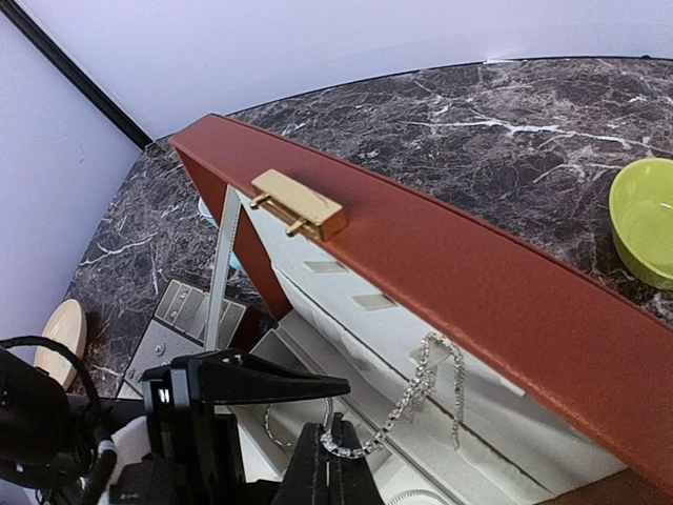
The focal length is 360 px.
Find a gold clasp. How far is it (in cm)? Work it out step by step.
Pixel: (309, 213)
Edges: (286, 228), (307, 188)
Span in pixels = sqrt((307 - 286)^2 + (228 - 188)^2) = 45 px
Physical span: about 1.2 cm
Distance from the camera = focal length * physical span / span in pixels = 360 * 1.2 / 45 = 9.6 cm
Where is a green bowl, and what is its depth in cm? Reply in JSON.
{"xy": [634, 199], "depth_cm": 22.7}
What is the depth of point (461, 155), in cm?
36.2
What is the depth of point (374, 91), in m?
0.491
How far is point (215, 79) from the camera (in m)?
0.626
